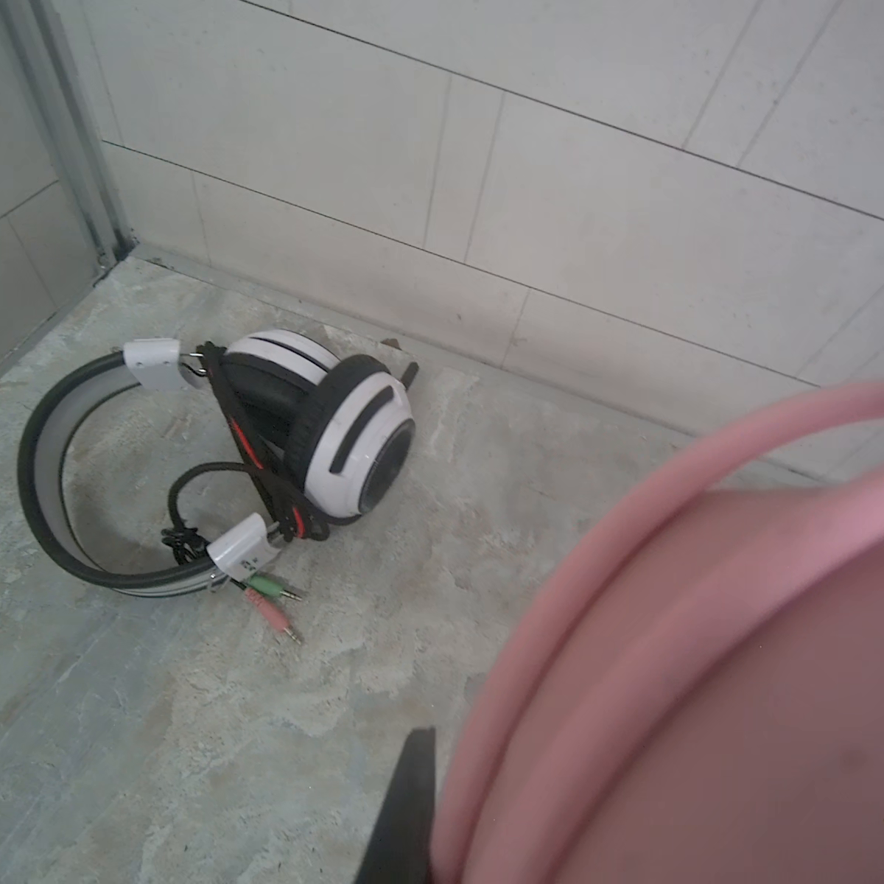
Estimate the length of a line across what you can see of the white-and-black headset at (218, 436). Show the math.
Real size ≈ 13.9 cm
Edges: (211, 343), (229, 578)
Apparent size = √((229 − 211)² + (578 − 343)²) = 236 px
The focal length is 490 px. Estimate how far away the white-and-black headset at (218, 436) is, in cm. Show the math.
Distance from the camera = focal length × real size ÷ apparent size = 490 × 13.9 ÷ 236 = 28.9 cm
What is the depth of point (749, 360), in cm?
42.2
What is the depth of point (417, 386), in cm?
43.5
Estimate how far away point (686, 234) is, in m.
0.362
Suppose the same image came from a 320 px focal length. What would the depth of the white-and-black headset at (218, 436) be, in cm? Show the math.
Distance from the camera = focal length × real size ÷ apparent size = 320 × 13.9 ÷ 236 = 18.8 cm
